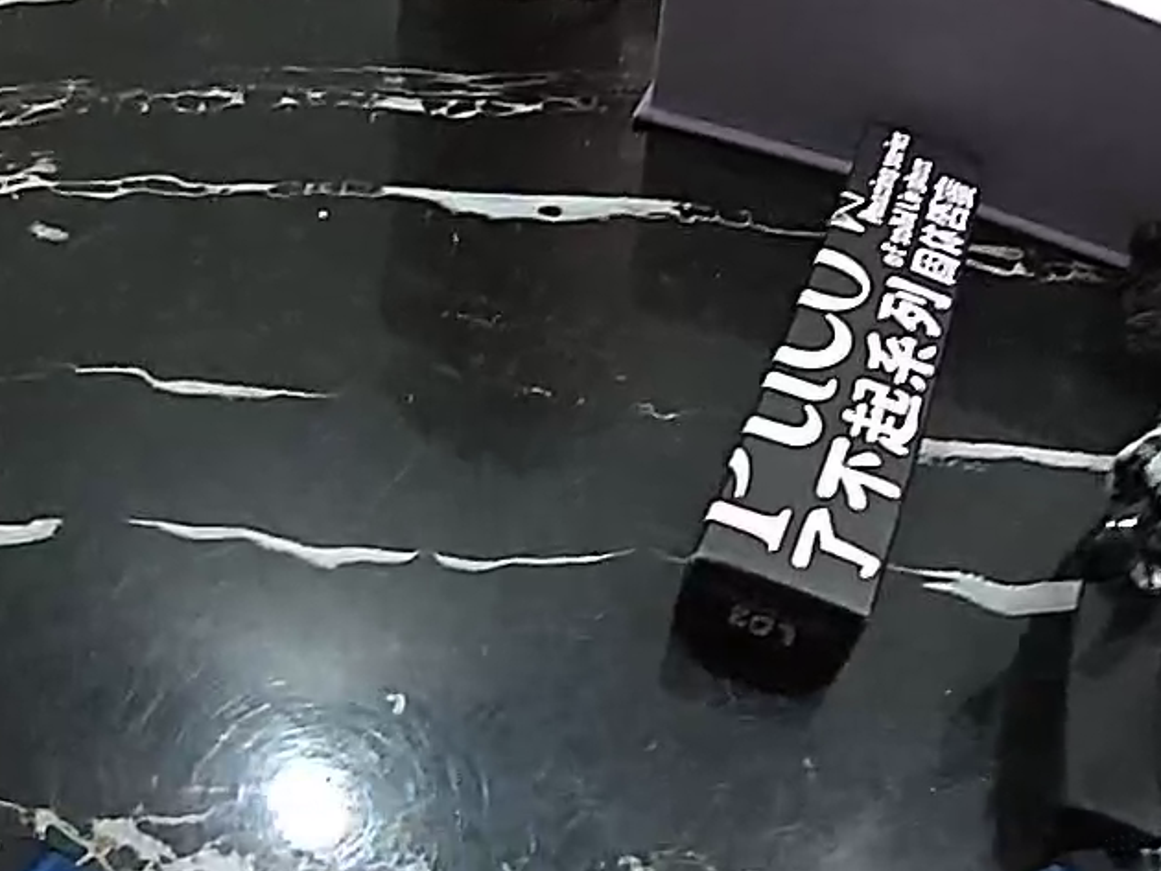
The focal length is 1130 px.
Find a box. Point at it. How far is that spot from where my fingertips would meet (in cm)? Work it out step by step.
Where the fingertips would meet: pixel (540, 818), depth ≈ 13.1 cm
Box: pixel (778, 595), depth ≈ 14.8 cm
Ahead = object depth - fingertip depth = 14.8 - 13.1 = 1.7 cm
Right of the fingertips ≈ 3.2 cm
Down from the fingertips ≈ -2.5 cm
Straight-line distance = √(ahead² + right² + down²) = √(1.7² + 3.2² + (-2.5)²) = 4.4 cm
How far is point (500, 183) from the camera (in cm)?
22.3
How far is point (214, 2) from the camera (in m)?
0.269
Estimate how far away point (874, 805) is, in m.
0.147
